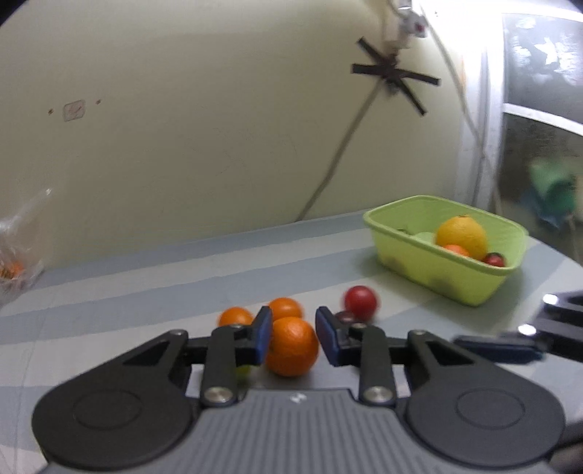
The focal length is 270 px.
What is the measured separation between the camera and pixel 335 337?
11.1cm

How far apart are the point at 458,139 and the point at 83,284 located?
76.1cm

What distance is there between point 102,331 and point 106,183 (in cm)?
20.4

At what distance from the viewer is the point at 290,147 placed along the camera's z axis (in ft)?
1.246

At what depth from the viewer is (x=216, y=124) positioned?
32.1cm

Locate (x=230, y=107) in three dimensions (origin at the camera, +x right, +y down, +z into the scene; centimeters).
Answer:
(-9.1, -19.2, 31.7)

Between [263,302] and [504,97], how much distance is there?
2.168 ft

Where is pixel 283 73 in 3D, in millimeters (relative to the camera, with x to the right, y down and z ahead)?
(-21, -251, 324)

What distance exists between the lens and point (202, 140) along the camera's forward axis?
1.058ft

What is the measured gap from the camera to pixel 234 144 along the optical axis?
34.3cm

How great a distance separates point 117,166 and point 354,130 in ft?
1.185

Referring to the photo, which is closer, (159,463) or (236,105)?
(159,463)

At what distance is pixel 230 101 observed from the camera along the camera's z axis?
0.314 m

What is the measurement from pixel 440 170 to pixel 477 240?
1.221 feet

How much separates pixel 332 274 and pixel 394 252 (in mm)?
67

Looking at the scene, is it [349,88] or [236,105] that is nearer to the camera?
[236,105]

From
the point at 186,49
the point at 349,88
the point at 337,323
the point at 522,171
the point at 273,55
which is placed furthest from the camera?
the point at 522,171

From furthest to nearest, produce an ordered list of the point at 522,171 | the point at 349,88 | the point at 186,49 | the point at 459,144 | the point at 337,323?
the point at 459,144 → the point at 522,171 → the point at 349,88 → the point at 186,49 → the point at 337,323

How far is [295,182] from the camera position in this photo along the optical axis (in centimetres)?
40.7

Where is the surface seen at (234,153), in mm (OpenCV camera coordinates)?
(-88, -135, 349)

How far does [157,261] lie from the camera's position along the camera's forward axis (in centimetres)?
31.0

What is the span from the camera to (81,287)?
24.8 cm

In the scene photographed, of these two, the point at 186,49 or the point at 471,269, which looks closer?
the point at 471,269
